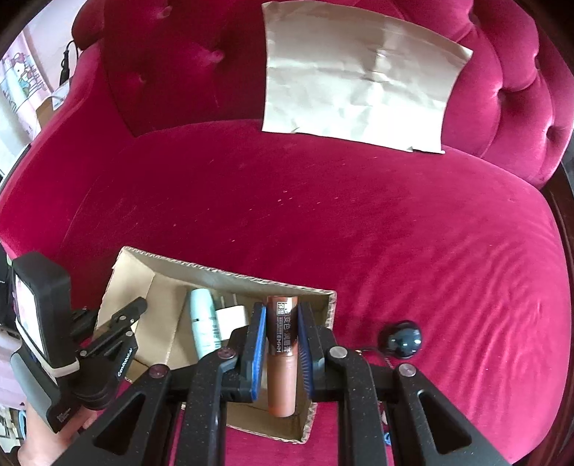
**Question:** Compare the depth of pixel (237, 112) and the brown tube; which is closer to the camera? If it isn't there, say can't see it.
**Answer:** The brown tube

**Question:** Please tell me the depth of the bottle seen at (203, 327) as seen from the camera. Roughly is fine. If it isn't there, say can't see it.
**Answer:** 7 in

